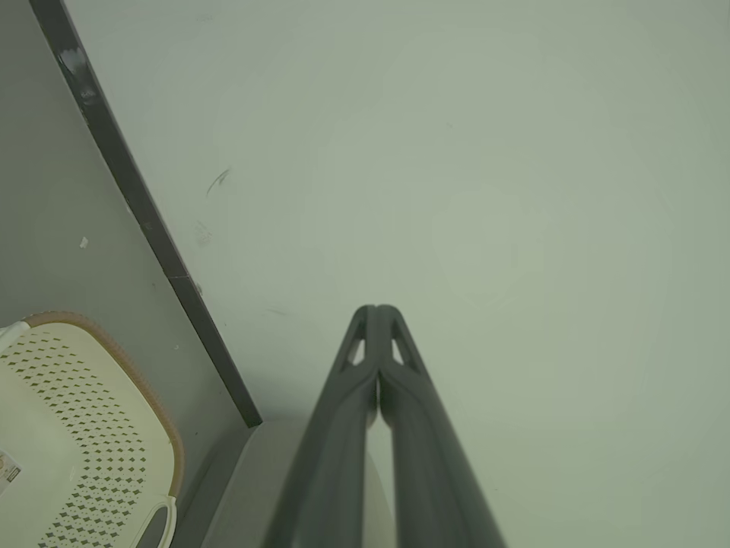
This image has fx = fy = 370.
Does pixel 217,116 lie beyond 26 centimeters of the camera?
1. Yes
2. No
1

Is it pixel 182,435 or pixel 7,320 that's farther from the camera?
1. pixel 7,320
2. pixel 182,435
2

From the camera, how far is pixel 614,73?
1. 166.0 centimeters
2. 39.9 centimeters
3. 64.2 centimeters
4. 103.2 centimeters
2

Which sits in front relative to the camera, pixel 605,281 or pixel 250,418?
1. pixel 250,418
2. pixel 605,281
2

